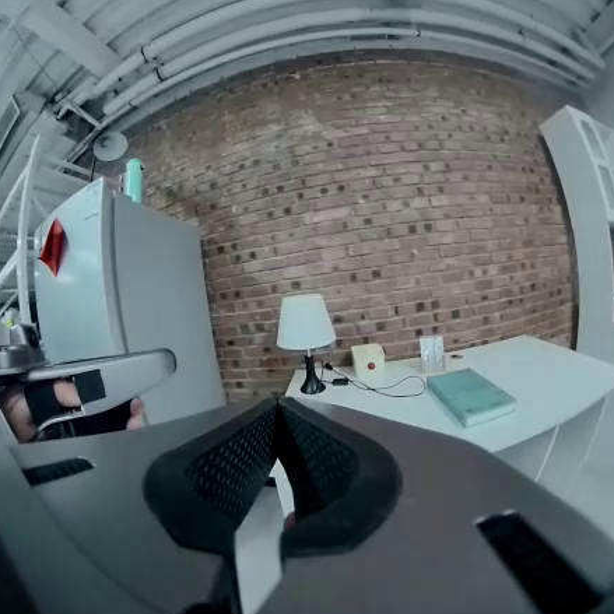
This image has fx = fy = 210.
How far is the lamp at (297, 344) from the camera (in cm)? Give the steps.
Real span ≈ 16.4 cm
Endpoints: (277, 344), (327, 344)
Span in the image = 327 − 277 = 50 px
Depth = focal length × real span / span in the image = 210 × 16.4 / 50 = 68.9 cm
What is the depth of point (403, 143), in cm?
78.2
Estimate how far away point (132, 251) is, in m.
0.54
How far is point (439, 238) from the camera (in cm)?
78.8
